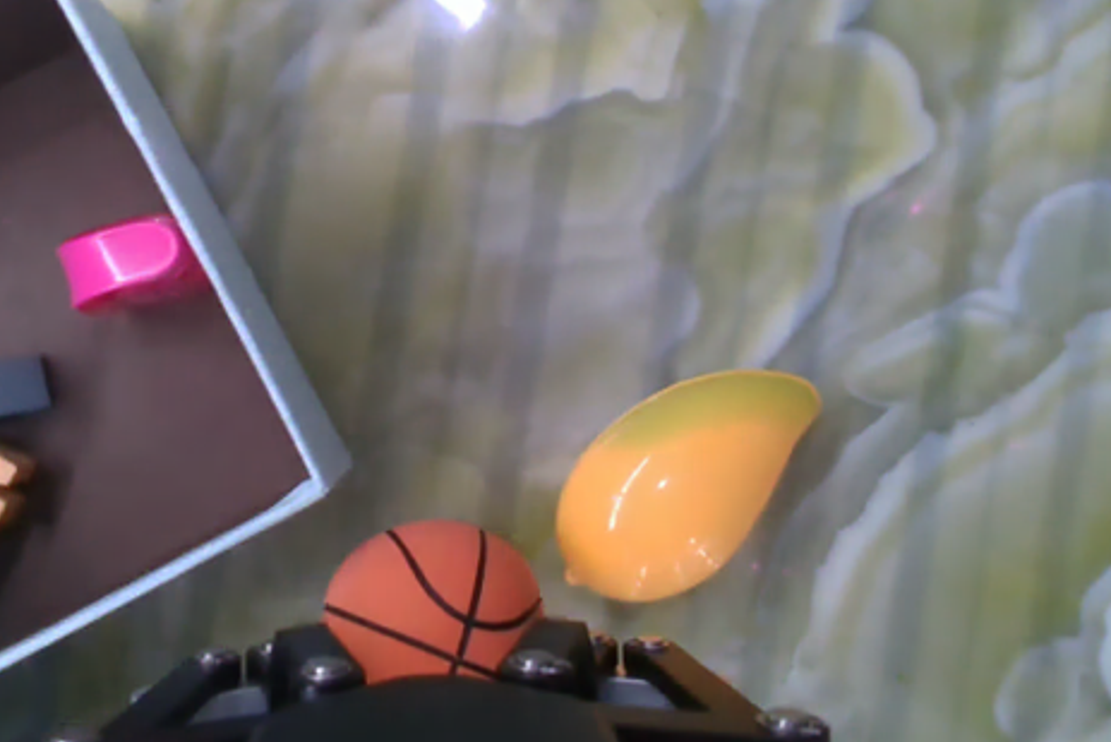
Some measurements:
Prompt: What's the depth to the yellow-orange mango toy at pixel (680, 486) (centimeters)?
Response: 28.1

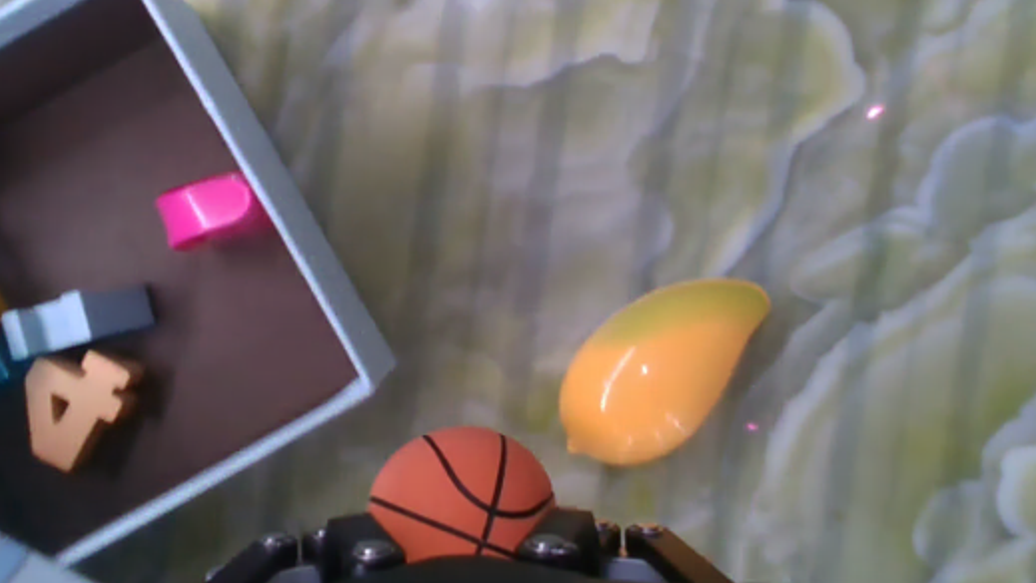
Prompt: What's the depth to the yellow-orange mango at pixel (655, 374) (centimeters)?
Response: 29.4

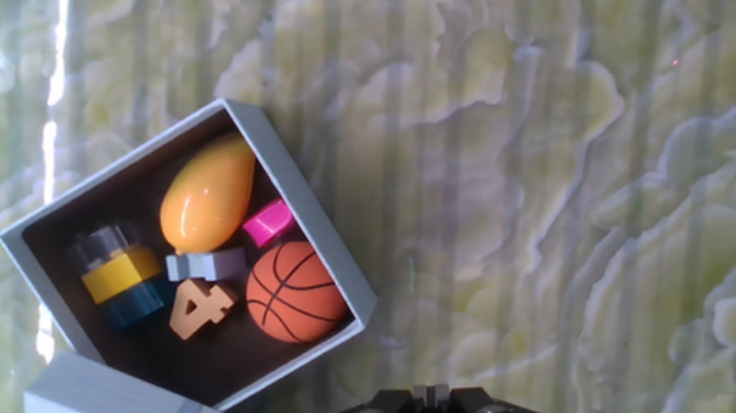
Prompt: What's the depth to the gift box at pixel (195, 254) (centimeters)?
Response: 39.5

